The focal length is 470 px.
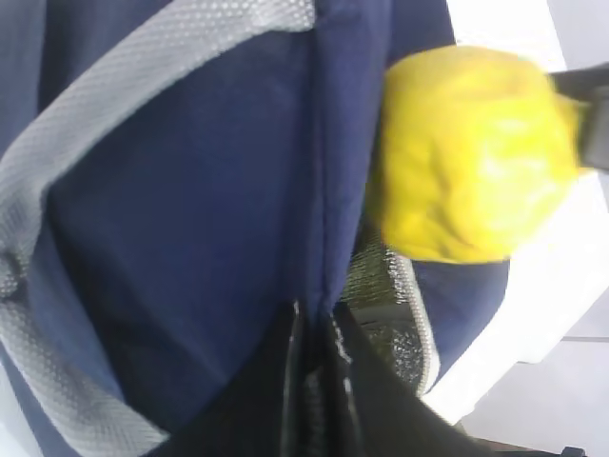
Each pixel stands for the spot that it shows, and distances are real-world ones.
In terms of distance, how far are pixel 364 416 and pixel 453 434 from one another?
0.013 meters

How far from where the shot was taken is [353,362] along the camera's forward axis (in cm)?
8.7

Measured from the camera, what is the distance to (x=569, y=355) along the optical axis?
95.9cm

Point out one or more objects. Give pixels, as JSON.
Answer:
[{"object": "pear", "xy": [476, 157]}]

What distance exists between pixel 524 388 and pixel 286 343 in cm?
115.4

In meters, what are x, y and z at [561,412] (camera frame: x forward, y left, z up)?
(1.002, -0.546, -0.423)

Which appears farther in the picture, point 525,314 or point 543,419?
point 543,419

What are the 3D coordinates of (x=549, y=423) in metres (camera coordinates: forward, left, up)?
(1.035, -0.537, -0.460)

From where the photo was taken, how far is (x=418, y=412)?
72 millimetres

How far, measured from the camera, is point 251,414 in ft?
0.231

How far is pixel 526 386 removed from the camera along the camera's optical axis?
3.476 feet

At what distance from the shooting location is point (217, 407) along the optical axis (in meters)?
0.073

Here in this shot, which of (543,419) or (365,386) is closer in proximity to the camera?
(365,386)

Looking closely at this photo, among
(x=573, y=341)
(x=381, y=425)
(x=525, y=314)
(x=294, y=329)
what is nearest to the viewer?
(x=381, y=425)

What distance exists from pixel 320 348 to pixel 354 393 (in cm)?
2.9

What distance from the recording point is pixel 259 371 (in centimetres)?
8.4

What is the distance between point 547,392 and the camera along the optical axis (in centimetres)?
102.0
